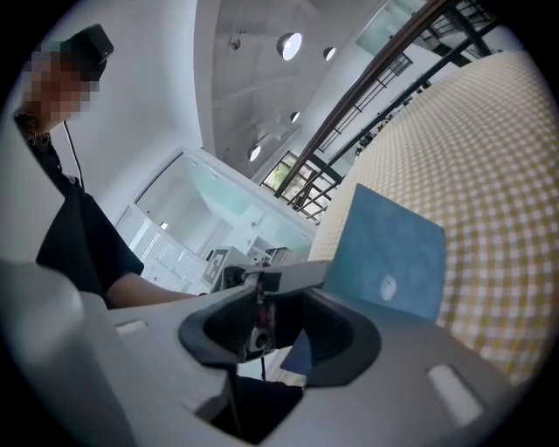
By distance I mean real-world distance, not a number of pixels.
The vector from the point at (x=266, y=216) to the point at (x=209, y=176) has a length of 1.02 m.
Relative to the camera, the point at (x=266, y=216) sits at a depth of 1.86 m.
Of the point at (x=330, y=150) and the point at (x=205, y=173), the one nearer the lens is the point at (x=205, y=173).
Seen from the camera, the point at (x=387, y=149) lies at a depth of 0.36 m.
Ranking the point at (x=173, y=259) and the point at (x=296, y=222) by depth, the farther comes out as the point at (x=296, y=222).
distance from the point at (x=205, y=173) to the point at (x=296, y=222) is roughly 1.49 m
